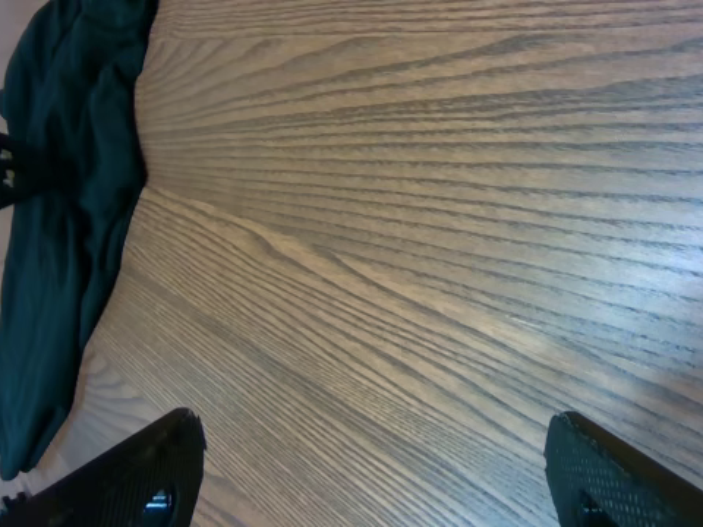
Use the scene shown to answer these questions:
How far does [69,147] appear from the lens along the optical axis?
465 mm

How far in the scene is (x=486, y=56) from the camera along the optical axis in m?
0.213

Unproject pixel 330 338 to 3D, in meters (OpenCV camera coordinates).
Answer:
(-0.011, 0.041, 0.262)

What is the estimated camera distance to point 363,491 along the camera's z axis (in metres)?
0.239

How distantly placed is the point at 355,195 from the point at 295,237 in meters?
0.050

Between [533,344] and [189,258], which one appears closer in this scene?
[533,344]

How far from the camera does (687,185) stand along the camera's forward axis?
0.523ft

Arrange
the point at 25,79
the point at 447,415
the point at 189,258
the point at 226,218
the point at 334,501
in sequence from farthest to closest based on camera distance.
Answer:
the point at 25,79 > the point at 189,258 > the point at 226,218 > the point at 334,501 > the point at 447,415

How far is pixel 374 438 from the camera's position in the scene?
0.238 meters

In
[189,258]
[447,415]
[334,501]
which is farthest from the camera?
[189,258]

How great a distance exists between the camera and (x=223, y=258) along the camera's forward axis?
330 millimetres

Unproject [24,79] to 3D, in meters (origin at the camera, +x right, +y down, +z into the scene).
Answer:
(-0.363, -0.204, 0.539)

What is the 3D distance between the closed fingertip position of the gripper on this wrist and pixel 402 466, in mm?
147

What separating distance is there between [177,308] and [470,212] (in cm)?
24.4

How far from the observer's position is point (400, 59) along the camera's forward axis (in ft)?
0.805

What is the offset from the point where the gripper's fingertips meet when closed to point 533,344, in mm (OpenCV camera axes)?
(70, -1, 95)

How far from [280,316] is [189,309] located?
0.099 m

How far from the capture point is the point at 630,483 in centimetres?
6.4

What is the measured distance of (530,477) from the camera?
187mm

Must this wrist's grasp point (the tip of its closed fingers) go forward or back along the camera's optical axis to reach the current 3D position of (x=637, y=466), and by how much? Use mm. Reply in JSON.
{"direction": "back", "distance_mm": 29}

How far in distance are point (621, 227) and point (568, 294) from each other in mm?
32

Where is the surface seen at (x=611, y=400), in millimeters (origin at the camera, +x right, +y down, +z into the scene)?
(96, 51, 170)

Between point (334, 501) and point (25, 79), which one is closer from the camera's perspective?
point (334, 501)

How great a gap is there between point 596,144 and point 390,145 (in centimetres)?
10.1

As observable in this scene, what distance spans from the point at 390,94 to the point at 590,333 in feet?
0.502

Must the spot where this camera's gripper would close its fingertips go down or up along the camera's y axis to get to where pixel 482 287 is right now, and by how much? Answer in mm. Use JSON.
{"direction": "up", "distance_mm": 24}

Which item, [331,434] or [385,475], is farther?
[331,434]
